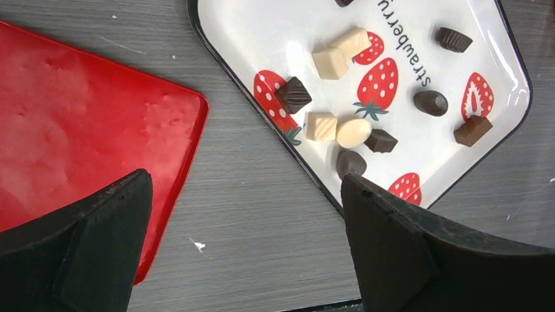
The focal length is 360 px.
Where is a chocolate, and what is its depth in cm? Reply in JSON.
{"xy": [477, 126], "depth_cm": 39.6}
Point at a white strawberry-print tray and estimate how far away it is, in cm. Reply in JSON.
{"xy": [269, 17], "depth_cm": 31.3}
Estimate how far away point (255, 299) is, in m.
0.401
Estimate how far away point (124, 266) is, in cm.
11.7
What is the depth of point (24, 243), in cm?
7.3
